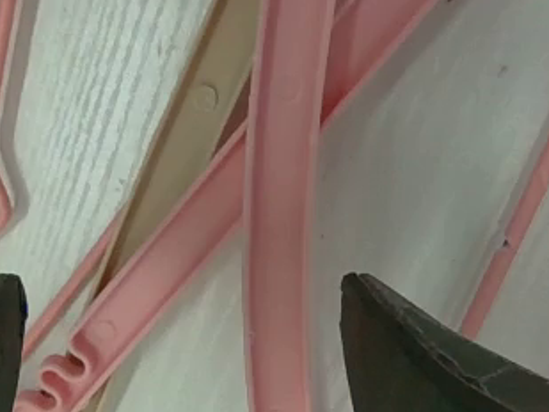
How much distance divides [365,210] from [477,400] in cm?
11.2

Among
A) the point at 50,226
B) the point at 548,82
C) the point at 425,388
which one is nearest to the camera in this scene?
the point at 425,388

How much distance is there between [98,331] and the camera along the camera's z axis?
0.211 m

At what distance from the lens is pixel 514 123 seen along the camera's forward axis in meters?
0.189

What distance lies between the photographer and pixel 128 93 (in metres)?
0.200

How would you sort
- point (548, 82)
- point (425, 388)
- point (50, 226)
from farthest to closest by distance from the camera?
point (50, 226) > point (548, 82) > point (425, 388)

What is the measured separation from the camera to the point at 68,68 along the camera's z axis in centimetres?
20.1

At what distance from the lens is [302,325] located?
18.2cm

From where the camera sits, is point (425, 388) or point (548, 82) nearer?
point (425, 388)

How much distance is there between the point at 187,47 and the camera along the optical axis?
196 mm

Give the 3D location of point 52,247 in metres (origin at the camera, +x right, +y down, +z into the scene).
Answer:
(-0.063, 0.012, 0.213)

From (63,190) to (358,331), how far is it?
0.344ft

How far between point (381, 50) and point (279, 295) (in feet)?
0.200

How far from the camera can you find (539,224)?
19.4cm

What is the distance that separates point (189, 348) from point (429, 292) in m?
0.067

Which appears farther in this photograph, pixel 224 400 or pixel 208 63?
pixel 224 400

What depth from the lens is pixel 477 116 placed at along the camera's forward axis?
19.0cm

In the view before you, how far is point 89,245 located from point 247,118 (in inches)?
2.47

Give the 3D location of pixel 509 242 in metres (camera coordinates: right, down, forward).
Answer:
(0.057, 0.009, 0.196)

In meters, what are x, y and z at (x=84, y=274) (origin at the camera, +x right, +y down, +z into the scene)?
(-0.054, 0.019, 0.213)

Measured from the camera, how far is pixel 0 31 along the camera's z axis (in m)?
0.200

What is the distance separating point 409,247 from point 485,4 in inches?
2.41
